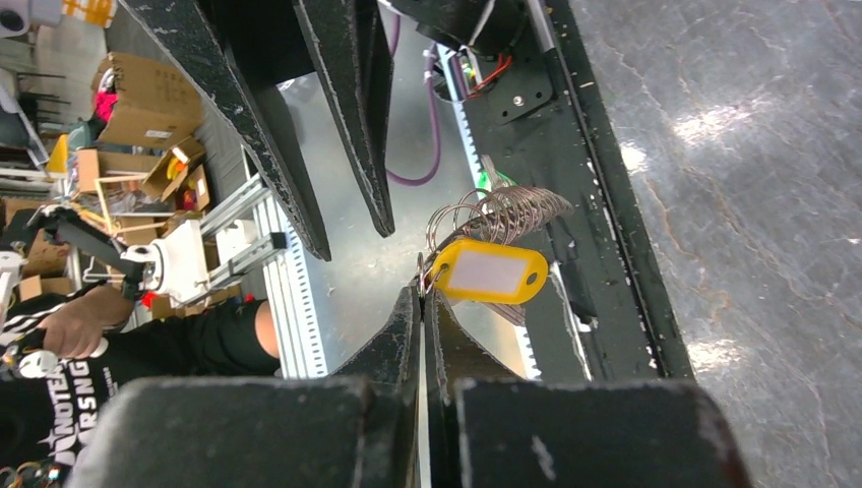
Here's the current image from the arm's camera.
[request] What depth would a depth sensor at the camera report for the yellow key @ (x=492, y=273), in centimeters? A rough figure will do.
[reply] The camera sees the yellow key @ (x=492, y=273) at a depth of 15 centimeters.
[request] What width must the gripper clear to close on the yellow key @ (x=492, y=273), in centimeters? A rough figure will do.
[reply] The estimated width of the yellow key @ (x=492, y=273) is 2 centimeters.
